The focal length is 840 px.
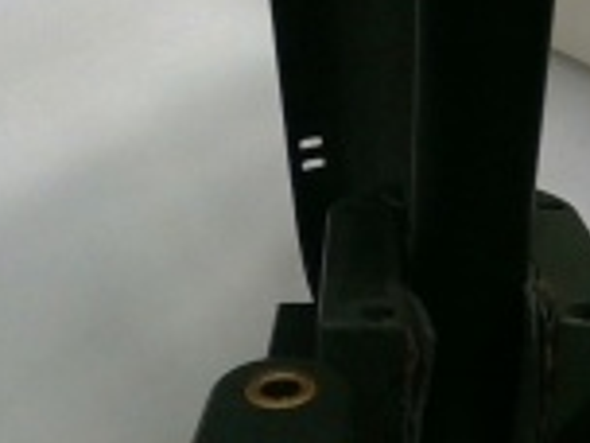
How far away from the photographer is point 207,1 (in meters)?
0.327

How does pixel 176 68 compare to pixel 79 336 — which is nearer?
pixel 79 336

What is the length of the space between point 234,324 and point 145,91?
0.103 m

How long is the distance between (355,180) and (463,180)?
0.082m

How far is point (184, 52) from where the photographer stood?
30.3 centimetres

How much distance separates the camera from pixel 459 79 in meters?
0.073

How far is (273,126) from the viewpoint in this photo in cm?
27.7

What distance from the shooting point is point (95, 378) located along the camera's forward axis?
207 millimetres

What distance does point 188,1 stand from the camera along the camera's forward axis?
0.326 metres

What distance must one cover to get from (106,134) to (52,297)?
6.6 centimetres

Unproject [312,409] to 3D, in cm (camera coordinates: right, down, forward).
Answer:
(0.2, 1.6, 7.0)

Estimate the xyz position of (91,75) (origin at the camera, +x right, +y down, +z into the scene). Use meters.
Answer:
(-0.068, -0.049, 0.291)

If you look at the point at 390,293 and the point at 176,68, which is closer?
the point at 390,293

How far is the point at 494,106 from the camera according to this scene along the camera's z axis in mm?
74

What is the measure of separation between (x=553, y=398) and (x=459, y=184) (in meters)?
0.021

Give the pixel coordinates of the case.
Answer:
(417, 56)

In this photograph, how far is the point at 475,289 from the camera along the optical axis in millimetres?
81

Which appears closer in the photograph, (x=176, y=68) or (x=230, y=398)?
(x=230, y=398)
